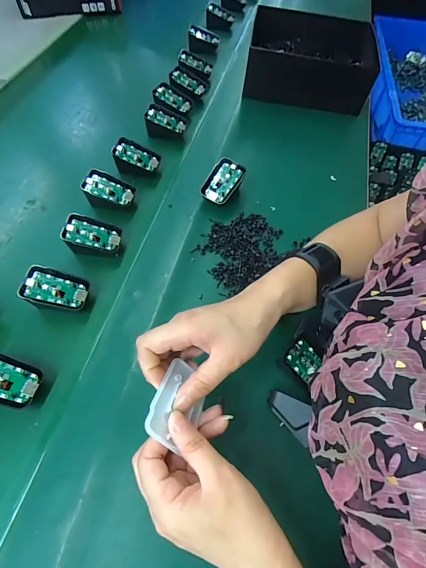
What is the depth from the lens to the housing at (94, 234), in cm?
42.4
